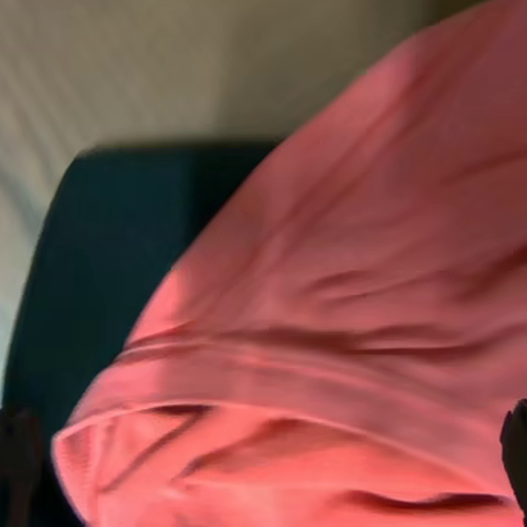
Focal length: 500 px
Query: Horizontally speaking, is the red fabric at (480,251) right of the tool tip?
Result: Yes
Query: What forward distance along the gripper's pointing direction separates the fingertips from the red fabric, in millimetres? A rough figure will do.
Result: 62
